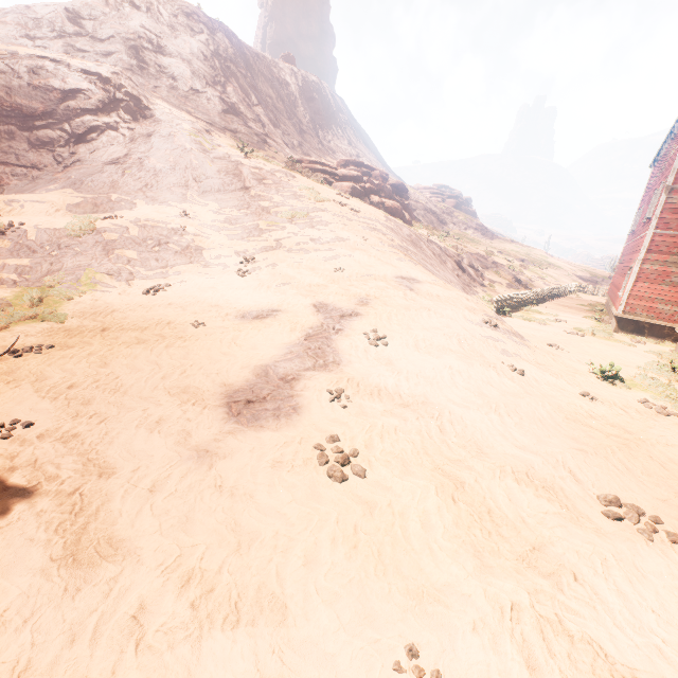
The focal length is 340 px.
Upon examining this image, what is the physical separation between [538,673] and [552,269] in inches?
2065

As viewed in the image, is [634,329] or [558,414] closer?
[558,414]

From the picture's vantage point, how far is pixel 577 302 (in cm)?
2888

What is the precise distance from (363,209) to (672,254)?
1480 cm

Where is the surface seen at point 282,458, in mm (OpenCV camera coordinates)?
(-779, 1638, 4660)

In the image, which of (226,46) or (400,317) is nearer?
(400,317)

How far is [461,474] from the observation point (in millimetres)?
4746

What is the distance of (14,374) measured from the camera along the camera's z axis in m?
5.96

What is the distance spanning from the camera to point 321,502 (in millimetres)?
4035

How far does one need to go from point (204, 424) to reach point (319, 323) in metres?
4.43

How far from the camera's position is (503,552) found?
3.67 m

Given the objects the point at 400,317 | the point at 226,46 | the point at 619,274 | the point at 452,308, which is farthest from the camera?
the point at 226,46

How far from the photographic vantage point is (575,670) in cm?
272

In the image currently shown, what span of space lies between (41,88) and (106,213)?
31.6 feet

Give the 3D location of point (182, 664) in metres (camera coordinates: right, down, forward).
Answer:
(-1.13, 2.35, 2.45)

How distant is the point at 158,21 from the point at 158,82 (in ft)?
31.3

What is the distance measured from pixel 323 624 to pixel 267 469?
75.4 inches

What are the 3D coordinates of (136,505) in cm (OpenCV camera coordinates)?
(-220, 181, 367)

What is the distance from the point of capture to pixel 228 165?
60.6ft

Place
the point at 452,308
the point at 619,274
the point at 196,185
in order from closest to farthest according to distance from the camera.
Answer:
the point at 452,308 → the point at 196,185 → the point at 619,274

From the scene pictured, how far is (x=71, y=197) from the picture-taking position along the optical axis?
1436cm

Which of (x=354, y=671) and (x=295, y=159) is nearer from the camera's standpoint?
(x=354, y=671)

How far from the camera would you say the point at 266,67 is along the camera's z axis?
48.6 m
